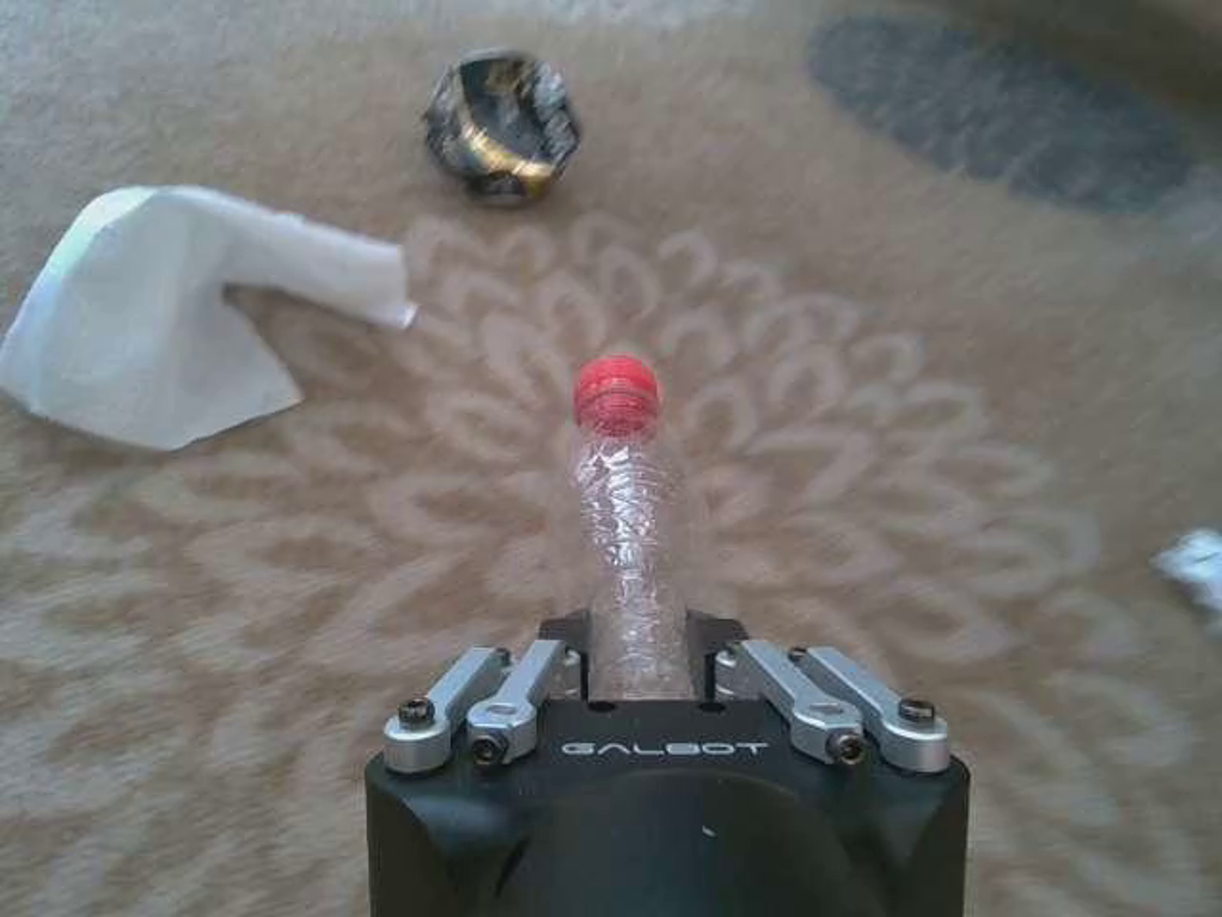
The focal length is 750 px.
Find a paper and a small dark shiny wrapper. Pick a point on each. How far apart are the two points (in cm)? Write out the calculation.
Paper: at (125, 348), depth ~ 27.9 cm
Small dark shiny wrapper: at (503, 123), depth ~ 44.8 cm
Difference across the image ~ 20.2 cm
Depth difference = 44.8 - 27.9 = 16.9 cm
Distance = sqrt(difference across the image**2 + depth difference**2) = sqrt(20.2**2 + 16.9**2) = 26.3 cm
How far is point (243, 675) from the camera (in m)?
0.23
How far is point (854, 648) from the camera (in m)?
0.28
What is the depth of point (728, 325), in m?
0.40
